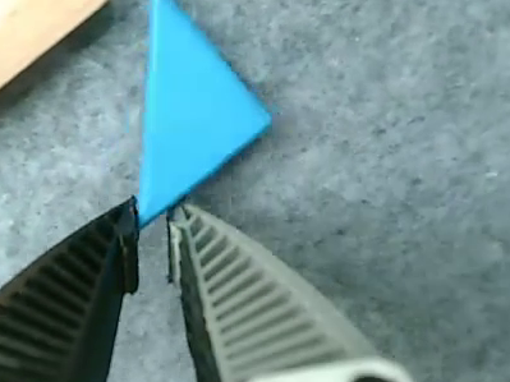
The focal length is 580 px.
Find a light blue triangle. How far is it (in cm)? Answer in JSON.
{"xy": [193, 107], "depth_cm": 10.9}
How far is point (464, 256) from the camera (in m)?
0.135
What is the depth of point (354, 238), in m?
0.134
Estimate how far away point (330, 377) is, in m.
0.076
